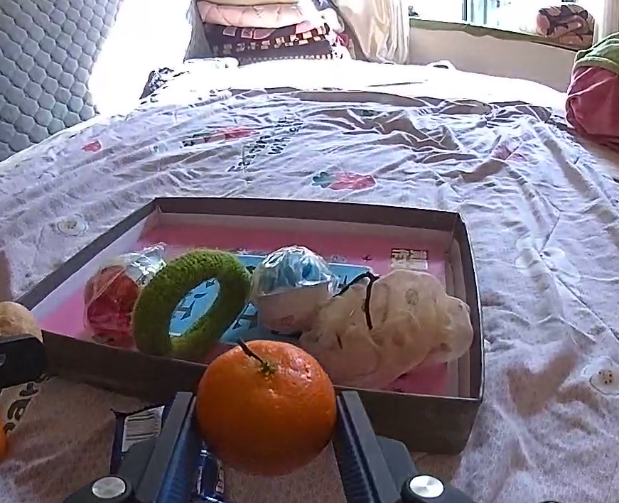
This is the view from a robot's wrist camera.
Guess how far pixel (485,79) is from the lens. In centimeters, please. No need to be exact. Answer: ~136 centimeters
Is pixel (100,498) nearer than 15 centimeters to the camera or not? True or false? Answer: true
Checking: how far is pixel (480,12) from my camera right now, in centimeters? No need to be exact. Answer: ~292 centimeters
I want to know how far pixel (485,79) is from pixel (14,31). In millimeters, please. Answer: ~1426 millimeters
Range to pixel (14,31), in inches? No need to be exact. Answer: ~30 inches
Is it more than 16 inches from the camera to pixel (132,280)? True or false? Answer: false
